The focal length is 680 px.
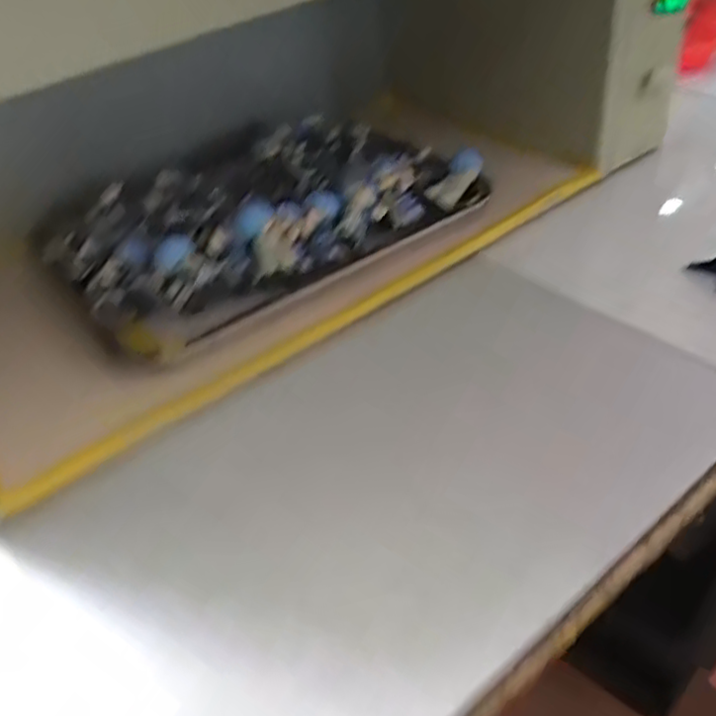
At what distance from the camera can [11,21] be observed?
1.934ft

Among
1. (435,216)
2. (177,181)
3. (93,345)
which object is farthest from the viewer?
(177,181)

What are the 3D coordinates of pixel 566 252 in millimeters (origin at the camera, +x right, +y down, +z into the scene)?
(163, -83, 538)

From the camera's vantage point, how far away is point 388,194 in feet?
1.836

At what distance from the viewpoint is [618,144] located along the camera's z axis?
69.1cm

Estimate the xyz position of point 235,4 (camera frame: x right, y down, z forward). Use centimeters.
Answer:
(-8.8, -25.6, 50.8)

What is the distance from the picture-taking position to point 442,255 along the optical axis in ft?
1.869

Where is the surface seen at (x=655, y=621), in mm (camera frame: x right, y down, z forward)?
(273, 242, 616)

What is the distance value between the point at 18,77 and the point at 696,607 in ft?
2.531

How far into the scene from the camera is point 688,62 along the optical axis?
2.867 feet

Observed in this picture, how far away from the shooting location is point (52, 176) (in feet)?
2.179

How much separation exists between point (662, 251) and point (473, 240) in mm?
175

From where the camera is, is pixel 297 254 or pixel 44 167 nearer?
pixel 297 254

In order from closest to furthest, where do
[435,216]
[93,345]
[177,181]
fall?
[93,345] → [435,216] → [177,181]

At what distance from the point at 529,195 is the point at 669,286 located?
8.87 inches

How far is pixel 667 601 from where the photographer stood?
61.5 centimetres

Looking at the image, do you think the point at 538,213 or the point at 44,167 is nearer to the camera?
the point at 538,213

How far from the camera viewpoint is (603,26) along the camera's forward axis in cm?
57.2

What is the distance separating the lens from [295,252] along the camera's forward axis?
0.534m

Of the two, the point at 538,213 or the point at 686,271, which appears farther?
the point at 538,213

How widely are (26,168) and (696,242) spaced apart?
1.998ft

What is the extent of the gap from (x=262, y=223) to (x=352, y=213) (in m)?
0.077

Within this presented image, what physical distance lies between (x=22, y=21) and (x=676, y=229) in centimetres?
57.3
